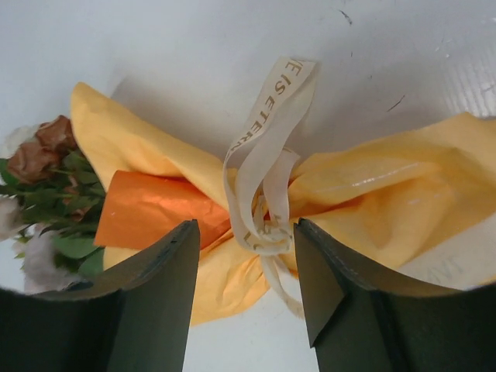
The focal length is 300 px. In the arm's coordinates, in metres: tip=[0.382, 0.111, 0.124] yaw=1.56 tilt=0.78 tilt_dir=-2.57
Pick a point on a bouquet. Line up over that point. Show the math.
Bouquet: pixel (52, 191)
Spot straight below the gripper: (292, 195)
Gap right in the image ≈ -0.250 m
Gap up in the image ≈ -0.022 m
Image right, in the arm's axes = (cos(yaw), sin(yaw)) = (cos(1.56), sin(1.56)) = (0.011, 1.000)
Image up, in the arm's axes = (-sin(yaw), cos(yaw)) = (-1.000, 0.011)
Move = gap right × image right + gap up × image up = -0.250 × (0.011, 1.000) + (-0.022) × (-1.000, 0.011) = (0.019, -0.250) m
Target = tip + move = (0.382, 0.111) + (0.019, -0.250) = (0.401, -0.139) m
Distance to move = √(0.019² + (-0.250)²) = 0.251 m
Lined up before the move (within 0.02 m)? 0.251 ≥ 0.02, so no
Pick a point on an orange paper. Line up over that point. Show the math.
Orange paper: pixel (145, 205)
Spot straight below the gripper: (292, 195)
Gap right in the image ≈ -0.113 m
Gap up in the image ≈ -0.016 m
Image right, in the arm's axes = (cos(yaw), sin(yaw)) = (cos(1.56), sin(1.56)) = (0.011, 1.000)
Image up, in the arm's axes = (-sin(yaw), cos(yaw)) = (-1.000, 0.011)
Move = gap right × image right + gap up × image up = -0.113 × (0.011, 1.000) + (-0.016) × (-1.000, 0.011) = (0.015, -0.113) m
Target = tip + move = (0.382, 0.111) + (0.015, -0.113) = (0.397, -0.002) m
Distance to move = √(0.015² + (-0.113)²) = 0.114 m
Lined up before the move (within 0.02 m)? 0.114 ≥ 0.02, so no
